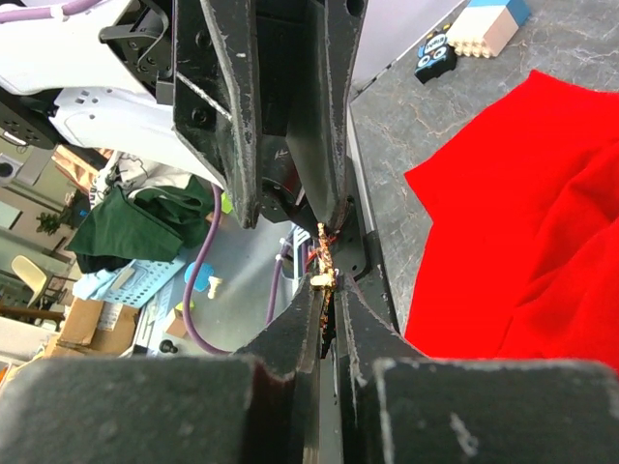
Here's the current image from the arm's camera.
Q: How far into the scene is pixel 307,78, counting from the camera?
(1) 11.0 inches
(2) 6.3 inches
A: 2
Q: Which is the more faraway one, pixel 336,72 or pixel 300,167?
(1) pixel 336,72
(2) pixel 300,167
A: 2
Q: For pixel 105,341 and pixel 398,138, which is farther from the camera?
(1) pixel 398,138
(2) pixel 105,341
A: 2
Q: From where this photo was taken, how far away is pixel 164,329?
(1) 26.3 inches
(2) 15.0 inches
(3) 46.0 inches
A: 1
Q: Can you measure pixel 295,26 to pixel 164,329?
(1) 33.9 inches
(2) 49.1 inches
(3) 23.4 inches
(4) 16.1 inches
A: 3
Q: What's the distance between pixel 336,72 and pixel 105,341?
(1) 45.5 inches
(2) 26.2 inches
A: 1
